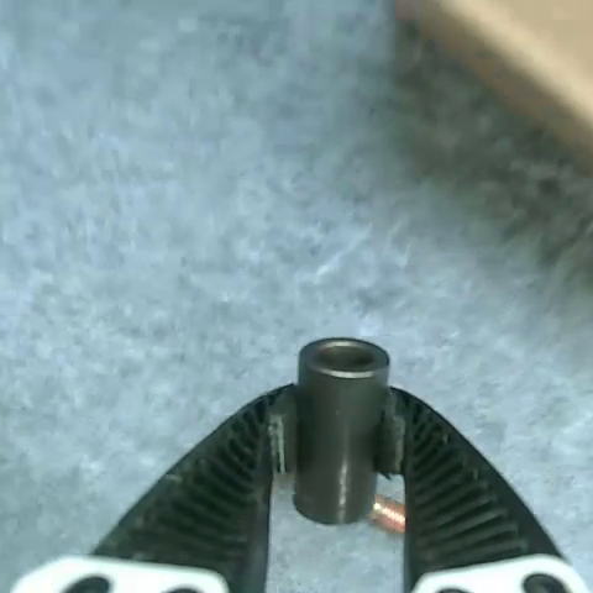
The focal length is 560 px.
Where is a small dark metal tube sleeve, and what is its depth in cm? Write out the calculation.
Pixel: (344, 371)
Opposite edges: (298, 430), (378, 432)
Apparent size = √((378 − 298)² + (432 − 430)²) = 80 px
Actual size ≈ 1.7 cm
Distance from the camera = focal length × actual size ÷ apparent size = 560 × 1.7 ÷ 80 = 11.9 cm
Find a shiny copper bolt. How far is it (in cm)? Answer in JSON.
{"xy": [387, 515], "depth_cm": 18.9}
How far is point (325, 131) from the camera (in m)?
0.154
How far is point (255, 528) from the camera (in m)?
0.085
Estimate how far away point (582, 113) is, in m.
0.102
